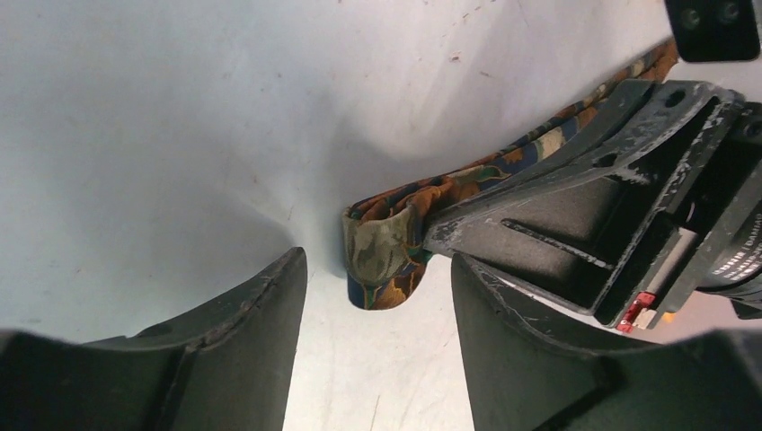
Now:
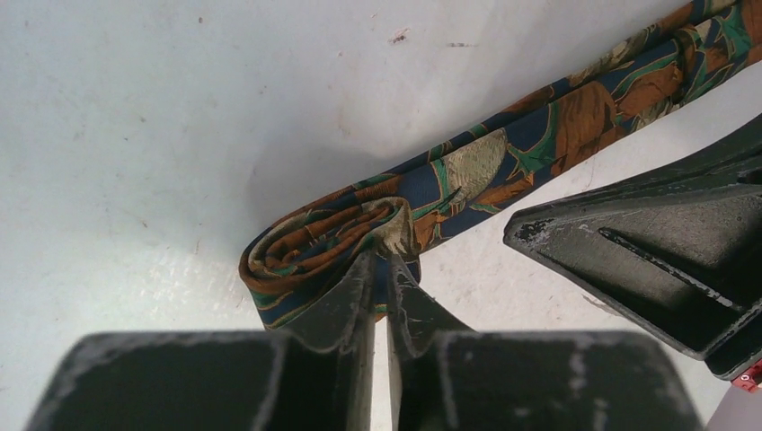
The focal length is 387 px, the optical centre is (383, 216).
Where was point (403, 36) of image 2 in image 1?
[457, 57]
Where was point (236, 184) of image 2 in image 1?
[332, 155]
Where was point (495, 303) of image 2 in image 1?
hidden
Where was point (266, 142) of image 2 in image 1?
[360, 121]
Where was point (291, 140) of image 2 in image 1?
[377, 124]
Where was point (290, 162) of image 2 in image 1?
[373, 143]
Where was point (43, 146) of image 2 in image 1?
[195, 80]
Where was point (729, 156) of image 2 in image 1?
moved
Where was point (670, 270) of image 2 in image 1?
moved
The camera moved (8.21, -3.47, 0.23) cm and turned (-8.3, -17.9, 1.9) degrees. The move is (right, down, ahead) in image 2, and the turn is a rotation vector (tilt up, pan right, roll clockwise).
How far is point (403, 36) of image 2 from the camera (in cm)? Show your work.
Match in image 1: (457, 57)
Lens distortion: small
With the camera's turn undone = (457, 57) rotated by (8.3, 17.9, -1.9) degrees = (600, -44)
Shift in x = 600 − 403 = 197 px
Pixels from centre = 600 − 383 = 217 px
Depth = (focal length × move right − pixels from centre × move ahead) / shift = (387 × 8.21 − 217 × 0.23) / 197 = (3177.27 − 49.91) / 197 = 3127.36 / 197 = 15.9 cm
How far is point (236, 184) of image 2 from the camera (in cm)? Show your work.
Match in image 1: (332, 155)
Lens distortion: small
With the camera's turn undone = (332, 155) rotated by (8.3, 17.9, -1.9) degrees = (451, 94)
Shift in x = 451 − 236 = 215 px
Pixels from centre = 451 − 383 = 68 px
Depth = (focal length × move right − pixels from centre × move ahead) / shift = (387 × 8.21 − 68 × 0.23) / 215 = (3177.27 − 15.64) / 215 = 3161.63 / 215 = 14.7 cm
